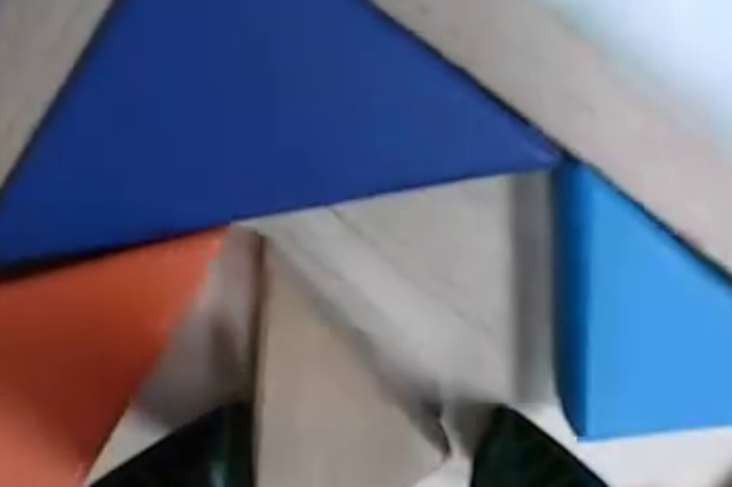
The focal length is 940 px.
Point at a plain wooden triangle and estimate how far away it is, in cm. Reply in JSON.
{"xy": [328, 408], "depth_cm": 12.1}
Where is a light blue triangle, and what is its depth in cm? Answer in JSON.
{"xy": [651, 322], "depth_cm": 11.3}
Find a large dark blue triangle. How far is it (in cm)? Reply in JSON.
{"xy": [233, 93], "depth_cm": 10.3}
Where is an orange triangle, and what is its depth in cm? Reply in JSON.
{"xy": [13, 408], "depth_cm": 11.7}
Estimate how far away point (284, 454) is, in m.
0.123
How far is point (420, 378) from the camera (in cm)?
12.3
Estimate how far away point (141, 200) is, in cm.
10.7
